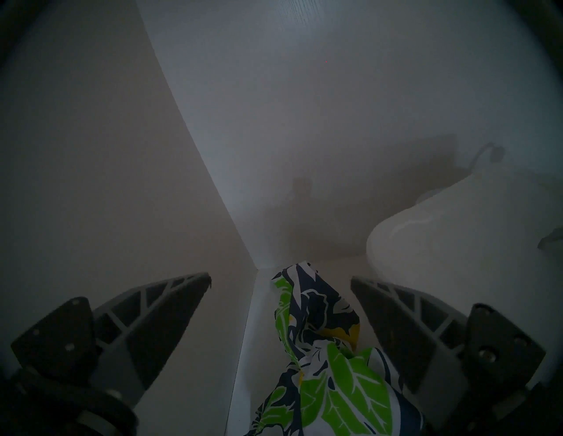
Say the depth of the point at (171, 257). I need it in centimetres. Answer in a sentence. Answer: Relative to the camera, the point at (171, 257) sits at a depth of 28.5 centimetres.
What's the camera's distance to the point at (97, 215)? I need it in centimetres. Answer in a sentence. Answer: From the viewpoint of this photo, the point at (97, 215) is 18.9 centimetres away.
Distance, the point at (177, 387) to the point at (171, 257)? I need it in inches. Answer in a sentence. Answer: A string stretched from the point at (177, 387) to the point at (171, 257) would measure 6.7 inches.
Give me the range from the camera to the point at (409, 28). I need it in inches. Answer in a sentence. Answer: Along the camera's viewing axis, the point at (409, 28) is 10.3 inches out.
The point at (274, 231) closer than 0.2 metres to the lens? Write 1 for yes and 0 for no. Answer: 0
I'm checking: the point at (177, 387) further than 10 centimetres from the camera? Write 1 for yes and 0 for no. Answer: 1
